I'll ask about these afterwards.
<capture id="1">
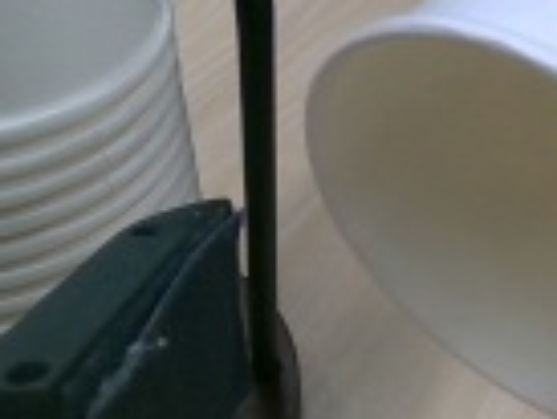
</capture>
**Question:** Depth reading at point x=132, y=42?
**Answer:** ~15cm

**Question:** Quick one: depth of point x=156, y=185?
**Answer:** ~17cm

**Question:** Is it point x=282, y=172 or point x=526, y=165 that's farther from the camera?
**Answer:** Point x=282, y=172

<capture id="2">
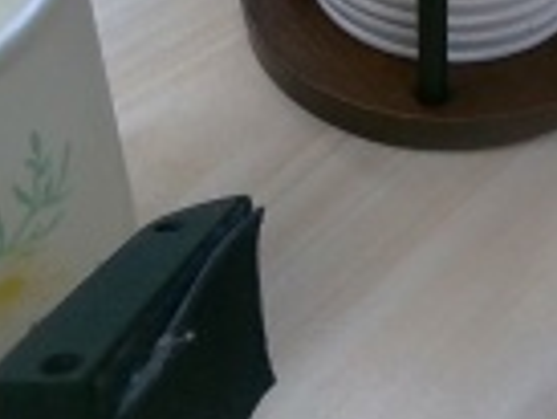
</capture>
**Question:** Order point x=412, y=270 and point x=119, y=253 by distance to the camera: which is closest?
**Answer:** Point x=119, y=253

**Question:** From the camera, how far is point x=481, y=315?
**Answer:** ~18cm

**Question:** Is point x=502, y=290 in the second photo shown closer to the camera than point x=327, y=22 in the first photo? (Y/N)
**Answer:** Y

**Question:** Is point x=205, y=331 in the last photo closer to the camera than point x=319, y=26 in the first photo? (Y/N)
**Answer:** Y

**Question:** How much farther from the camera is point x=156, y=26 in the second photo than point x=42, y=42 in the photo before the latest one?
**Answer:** 10cm

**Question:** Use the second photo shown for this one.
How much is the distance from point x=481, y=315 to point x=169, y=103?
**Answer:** ~9cm

